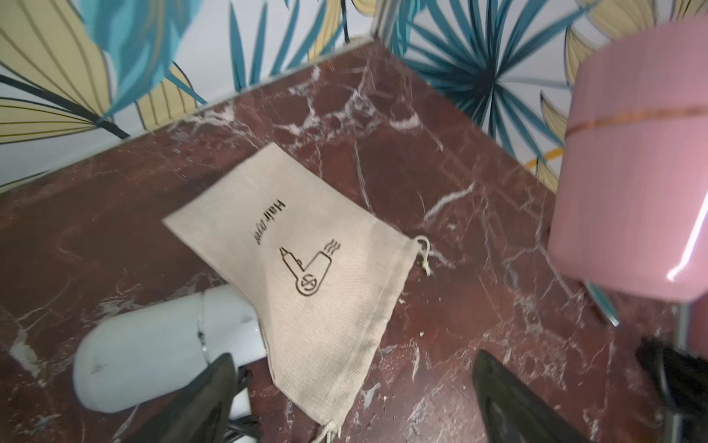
approach-axis distance from fingertips to the white hair dryer: 6 cm
left or right from the fingertips to the white hair dryer: left
